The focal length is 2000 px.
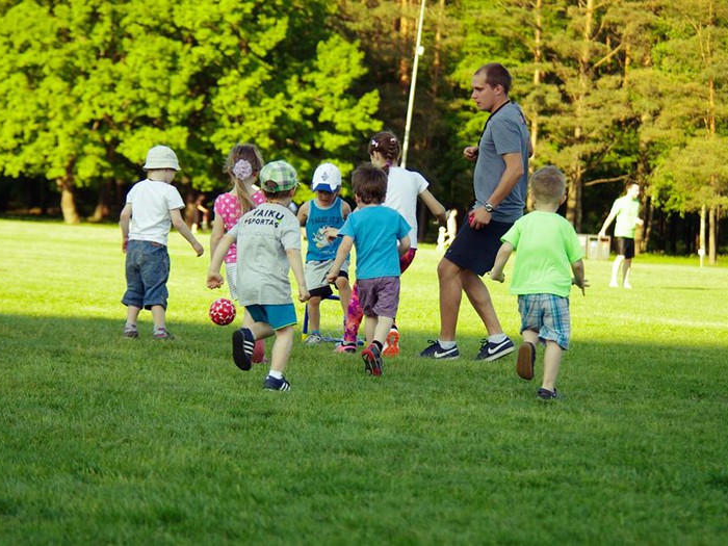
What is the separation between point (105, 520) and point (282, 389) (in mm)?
5386

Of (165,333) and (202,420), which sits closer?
(202,420)

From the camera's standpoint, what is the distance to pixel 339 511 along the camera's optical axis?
24.8 feet

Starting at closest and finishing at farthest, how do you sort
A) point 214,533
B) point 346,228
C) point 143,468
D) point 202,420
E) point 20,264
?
point 214,533 → point 143,468 → point 202,420 → point 346,228 → point 20,264

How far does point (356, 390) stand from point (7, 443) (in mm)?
3634

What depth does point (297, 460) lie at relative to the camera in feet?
29.6

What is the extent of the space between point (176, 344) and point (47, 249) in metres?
31.1

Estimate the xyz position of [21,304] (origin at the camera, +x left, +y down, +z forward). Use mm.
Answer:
(3953, 360, 23097)

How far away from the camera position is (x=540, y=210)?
13120mm

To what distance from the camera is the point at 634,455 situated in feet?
31.4

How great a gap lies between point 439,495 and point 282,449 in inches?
63.5

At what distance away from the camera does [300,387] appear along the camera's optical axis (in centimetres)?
1301

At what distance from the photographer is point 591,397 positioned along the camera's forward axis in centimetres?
1291

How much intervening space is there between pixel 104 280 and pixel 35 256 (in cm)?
1067

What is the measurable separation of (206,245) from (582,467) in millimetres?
50206

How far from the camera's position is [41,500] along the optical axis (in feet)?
25.5

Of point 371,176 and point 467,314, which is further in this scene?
point 467,314

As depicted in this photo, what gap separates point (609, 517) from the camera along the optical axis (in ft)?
24.6

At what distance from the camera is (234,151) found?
54.6 feet

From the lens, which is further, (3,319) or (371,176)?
(3,319)

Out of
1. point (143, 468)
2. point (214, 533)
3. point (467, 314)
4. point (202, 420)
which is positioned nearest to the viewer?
point (214, 533)

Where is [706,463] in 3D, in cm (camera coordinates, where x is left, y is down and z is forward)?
(-159, 89, 932)

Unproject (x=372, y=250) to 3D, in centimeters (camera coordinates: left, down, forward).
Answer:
(-7, -18, 1535)
